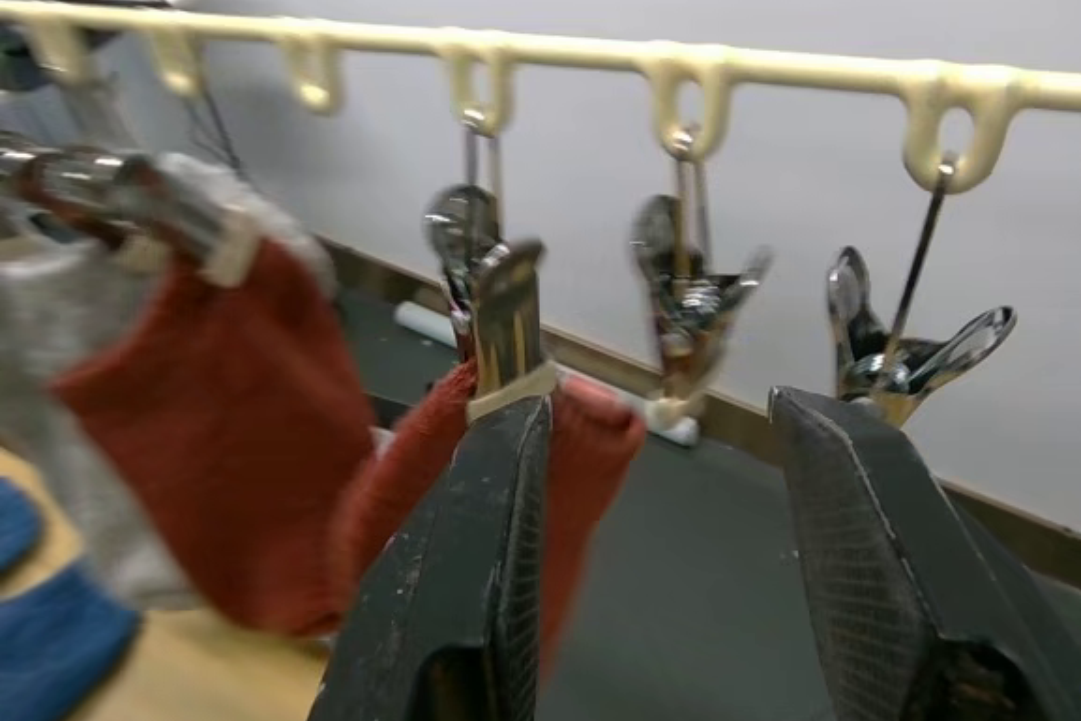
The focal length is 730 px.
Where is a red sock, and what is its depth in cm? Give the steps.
Location: (227, 407)
Edge pixels: (151, 519), (355, 372)
Span in the image = √((355 - 151)² + (519 - 372)²) = 251 px
True span ≈ 7.6 cm
Distance from the camera = focal length × true span / span in the image = 730 × 7.6 / 251 = 22.1 cm
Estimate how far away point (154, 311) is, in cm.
20.0
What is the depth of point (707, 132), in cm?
19.3
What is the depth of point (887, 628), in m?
0.065
